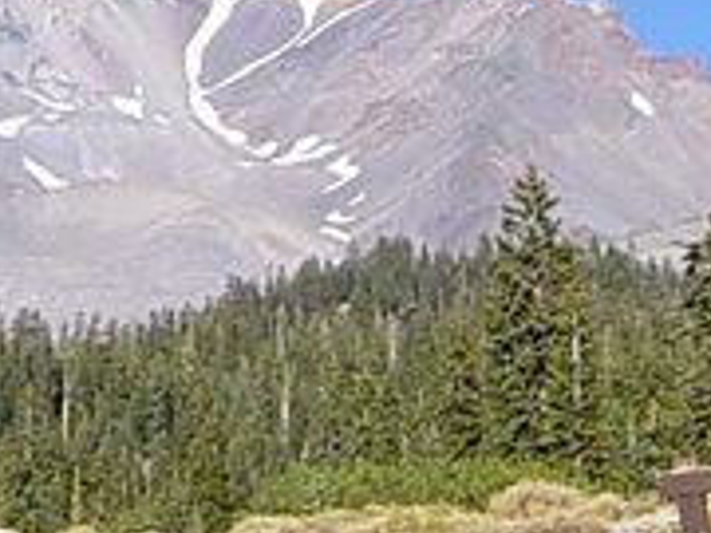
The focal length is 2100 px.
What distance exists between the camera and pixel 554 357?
61.1 metres

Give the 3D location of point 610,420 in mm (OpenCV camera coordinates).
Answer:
(7721, 4683, 64357)

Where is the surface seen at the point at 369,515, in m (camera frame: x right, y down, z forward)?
(0.19, 3.63, 30.73)

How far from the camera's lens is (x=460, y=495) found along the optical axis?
37.2 meters

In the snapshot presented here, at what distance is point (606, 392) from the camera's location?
6718 centimetres

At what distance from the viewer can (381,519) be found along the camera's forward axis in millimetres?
29016

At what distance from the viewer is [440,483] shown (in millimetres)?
37787

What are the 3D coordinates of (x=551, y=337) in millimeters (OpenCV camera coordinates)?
(5648, 2061, 61329)

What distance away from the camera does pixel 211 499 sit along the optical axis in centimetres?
6522

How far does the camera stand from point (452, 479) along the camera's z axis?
38.2 meters

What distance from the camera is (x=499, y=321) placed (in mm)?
62556

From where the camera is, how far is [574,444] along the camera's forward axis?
194ft
